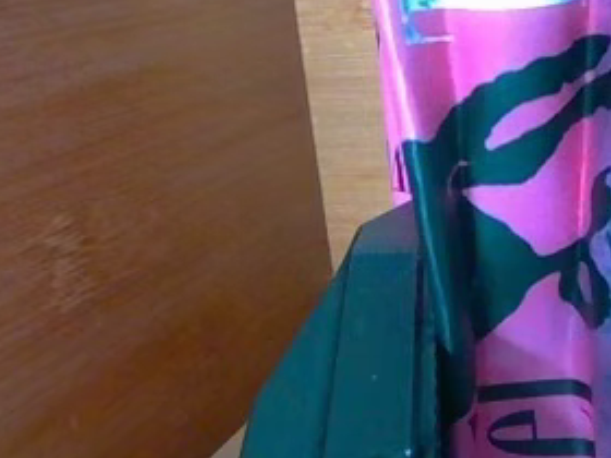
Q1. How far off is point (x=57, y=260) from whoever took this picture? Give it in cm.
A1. The camera is 21.7 cm from point (x=57, y=260).

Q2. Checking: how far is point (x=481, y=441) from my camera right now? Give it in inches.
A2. 2.9 in from the camera.

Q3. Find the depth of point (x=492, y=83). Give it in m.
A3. It's roughly 0.066 m from the lens.

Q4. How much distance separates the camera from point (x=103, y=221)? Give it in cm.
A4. 22.7 cm.

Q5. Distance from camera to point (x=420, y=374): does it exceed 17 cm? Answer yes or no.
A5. No

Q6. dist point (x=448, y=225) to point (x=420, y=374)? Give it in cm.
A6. Straight line: 1.2 cm.

